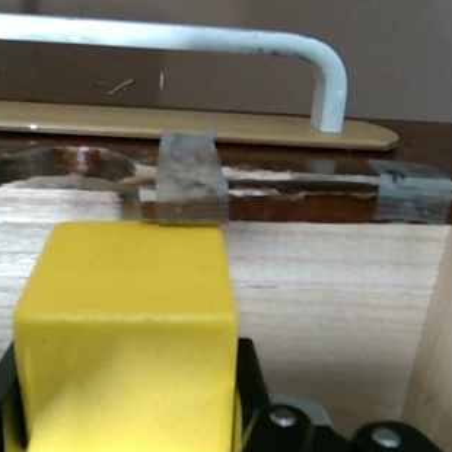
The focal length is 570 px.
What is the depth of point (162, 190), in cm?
15.5
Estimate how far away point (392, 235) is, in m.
0.236
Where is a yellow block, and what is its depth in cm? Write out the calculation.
Pixel: (124, 352)
Endpoints: (15, 355), (236, 355)
Apparent span = 236 - 15 = 221 px
Physical span ≈ 5.1 cm
Distance from the camera = focal length × physical span / apparent span = 570 × 5.1 / 221 = 13.2 cm
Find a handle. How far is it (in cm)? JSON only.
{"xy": [78, 35], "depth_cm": 17.7}
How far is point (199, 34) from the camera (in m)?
0.177
